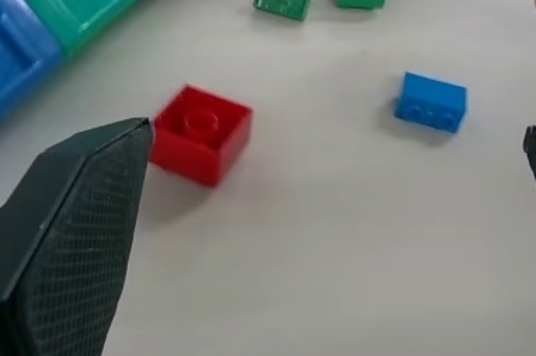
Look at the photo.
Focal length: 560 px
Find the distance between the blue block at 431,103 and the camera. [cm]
Approximately 25.7 cm.
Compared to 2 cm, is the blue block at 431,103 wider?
Yes
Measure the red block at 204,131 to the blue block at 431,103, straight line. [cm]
Estimated: 10.8 cm.
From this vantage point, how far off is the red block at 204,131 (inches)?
It's roughly 8.2 in from the lens.
